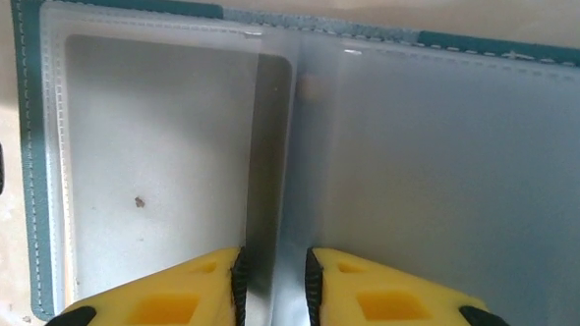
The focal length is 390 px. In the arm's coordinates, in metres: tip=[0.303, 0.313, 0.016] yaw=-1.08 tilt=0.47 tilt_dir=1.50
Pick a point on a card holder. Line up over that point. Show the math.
Card holder: at (28, 125)
Where the gripper would land: (280, 266)
Offset right in the picture ≈ -0.073 m
Offset up in the picture ≈ 0.030 m
Picture right, in the arm's axes = (cos(yaw), sin(yaw)) = (cos(-1.08), sin(-1.08)) = (0.471, -0.882)
Picture up, in the arm's axes = (-sin(yaw), cos(yaw)) = (0.882, 0.471)
Move = offset right × picture right + offset up × picture up = -0.073 × (0.471, -0.882) + 0.030 × (0.882, 0.471) = (-0.008, 0.079) m
Target = tip + move = (0.303, 0.313) + (-0.008, 0.079) = (0.295, 0.392) m
Length of the move = √((-0.008)² + 0.079²) = 0.079 m
Already lined up (within 0.02 m)? 0.079 ≥ 0.02, so no
